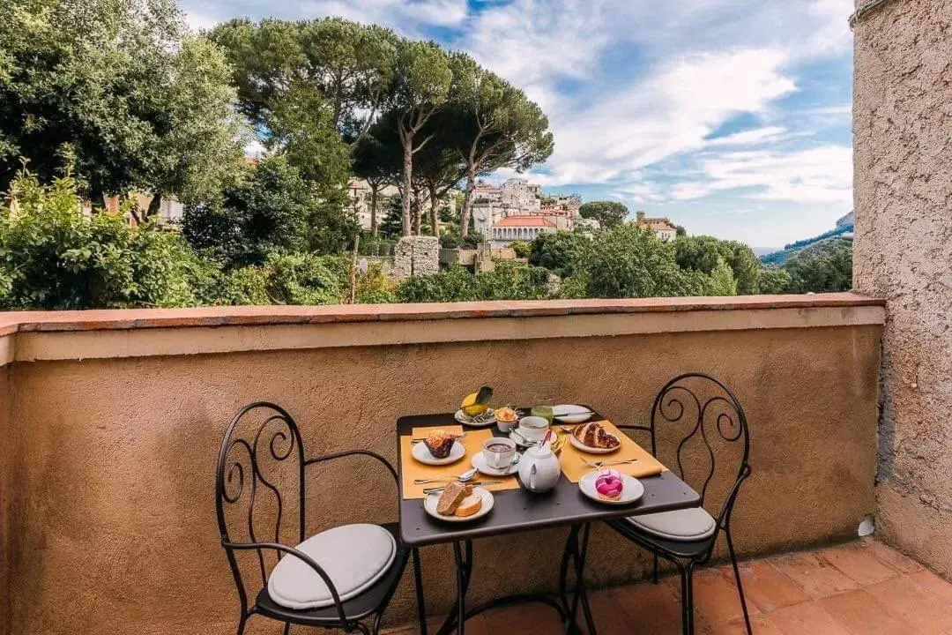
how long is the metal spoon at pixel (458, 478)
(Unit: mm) Best guess, 188 millimeters.
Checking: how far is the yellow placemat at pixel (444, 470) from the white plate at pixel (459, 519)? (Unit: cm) About 27.1 centimeters.
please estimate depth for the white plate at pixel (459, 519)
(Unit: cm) The white plate at pixel (459, 519) sits about 139.2 centimeters away.
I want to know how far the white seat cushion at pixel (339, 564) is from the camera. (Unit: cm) It's 165.0 centimeters away.
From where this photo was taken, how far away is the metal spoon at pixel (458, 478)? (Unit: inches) I'd estimate 62.2 inches.
